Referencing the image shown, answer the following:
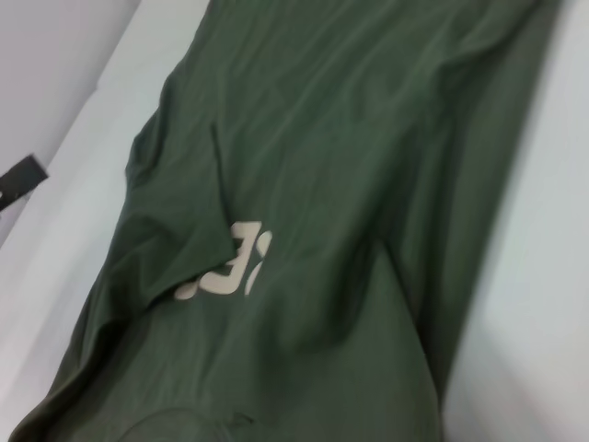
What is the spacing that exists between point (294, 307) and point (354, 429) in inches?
3.28

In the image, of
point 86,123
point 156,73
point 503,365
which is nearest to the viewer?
point 503,365

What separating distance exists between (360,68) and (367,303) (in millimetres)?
182

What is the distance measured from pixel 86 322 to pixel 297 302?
232 mm

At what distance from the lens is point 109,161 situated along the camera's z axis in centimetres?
67.1

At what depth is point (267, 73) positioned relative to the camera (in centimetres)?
47.6

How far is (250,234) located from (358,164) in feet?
0.300

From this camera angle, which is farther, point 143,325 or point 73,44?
point 73,44

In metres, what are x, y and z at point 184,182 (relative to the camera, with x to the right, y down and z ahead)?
(-0.098, -0.035, 0.472)

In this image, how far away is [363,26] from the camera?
40.3 centimetres

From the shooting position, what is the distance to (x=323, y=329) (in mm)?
278

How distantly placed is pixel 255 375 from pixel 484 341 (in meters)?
0.126

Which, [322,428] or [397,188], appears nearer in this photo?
[322,428]

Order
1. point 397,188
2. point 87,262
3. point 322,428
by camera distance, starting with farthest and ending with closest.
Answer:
point 87,262 → point 397,188 → point 322,428

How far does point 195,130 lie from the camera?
1.708 ft

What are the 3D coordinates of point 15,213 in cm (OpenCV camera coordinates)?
(-43.6, -1.6, 86.3)

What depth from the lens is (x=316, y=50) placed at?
435 millimetres

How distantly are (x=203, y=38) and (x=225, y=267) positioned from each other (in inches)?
14.07

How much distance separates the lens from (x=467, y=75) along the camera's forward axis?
29.4 centimetres

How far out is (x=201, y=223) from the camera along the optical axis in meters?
0.413

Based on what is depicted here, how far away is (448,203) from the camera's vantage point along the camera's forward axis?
0.263 metres

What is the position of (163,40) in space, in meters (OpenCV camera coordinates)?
(-0.185, -0.247, 0.761)
